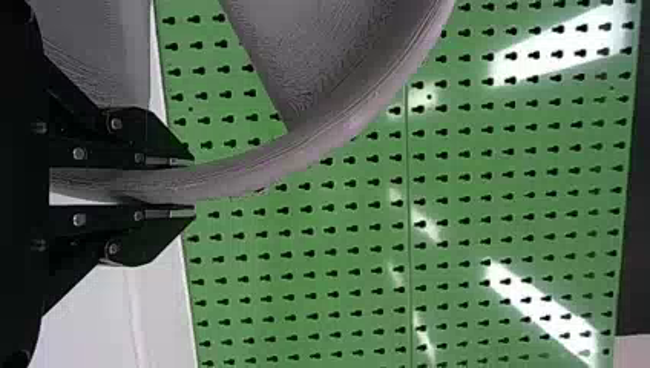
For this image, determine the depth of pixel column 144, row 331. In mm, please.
Approximately 544 mm.
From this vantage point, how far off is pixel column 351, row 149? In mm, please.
Approximately 702 mm.
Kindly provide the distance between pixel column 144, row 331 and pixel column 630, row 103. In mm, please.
Approximately 1062 mm.
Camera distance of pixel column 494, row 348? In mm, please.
Approximately 762 mm.
